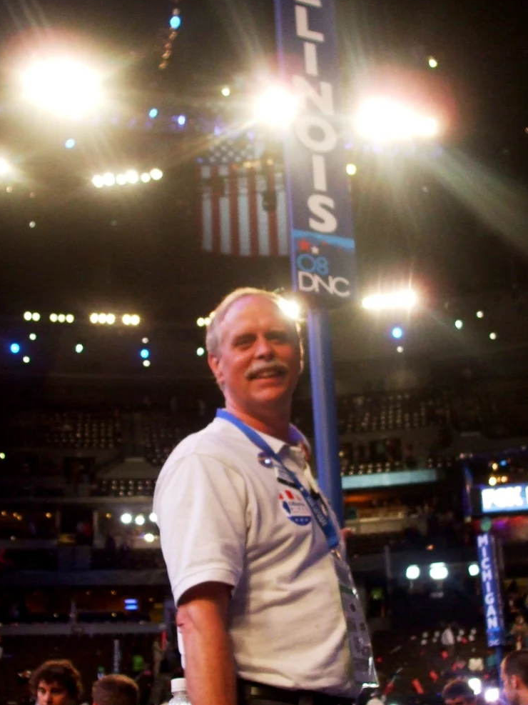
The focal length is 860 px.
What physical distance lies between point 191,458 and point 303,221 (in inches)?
98.1

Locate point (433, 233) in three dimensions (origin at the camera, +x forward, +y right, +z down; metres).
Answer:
(31.00, 6.10, -4.26)

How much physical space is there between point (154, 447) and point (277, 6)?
3210 centimetres

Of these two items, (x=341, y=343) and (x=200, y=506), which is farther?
(x=341, y=343)

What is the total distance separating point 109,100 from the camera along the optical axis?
62.7 ft

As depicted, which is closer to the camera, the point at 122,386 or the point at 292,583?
the point at 292,583

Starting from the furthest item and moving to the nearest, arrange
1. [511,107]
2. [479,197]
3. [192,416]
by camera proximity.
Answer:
1. [192,416]
2. [479,197]
3. [511,107]

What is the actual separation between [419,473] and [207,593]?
3464 cm

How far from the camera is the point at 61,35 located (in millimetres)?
16476

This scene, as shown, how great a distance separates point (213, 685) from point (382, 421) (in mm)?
36262

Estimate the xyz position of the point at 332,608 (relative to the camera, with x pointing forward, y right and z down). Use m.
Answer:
(1.80, 0.14, 0.54)

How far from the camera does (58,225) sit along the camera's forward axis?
30.6 m

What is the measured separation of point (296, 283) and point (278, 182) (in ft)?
57.8

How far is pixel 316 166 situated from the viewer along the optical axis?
4.38m

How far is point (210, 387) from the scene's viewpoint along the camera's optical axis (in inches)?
1493

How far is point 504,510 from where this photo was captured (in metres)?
27.1

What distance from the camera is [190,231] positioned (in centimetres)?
3005

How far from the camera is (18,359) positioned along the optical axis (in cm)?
3573

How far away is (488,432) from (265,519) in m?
34.9

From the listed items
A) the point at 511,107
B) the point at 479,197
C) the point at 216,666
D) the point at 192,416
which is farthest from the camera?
the point at 192,416

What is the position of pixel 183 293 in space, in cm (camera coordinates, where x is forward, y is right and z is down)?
(3697, -344, -251)

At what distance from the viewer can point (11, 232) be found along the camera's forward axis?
30.3 meters

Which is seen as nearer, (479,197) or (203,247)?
(203,247)
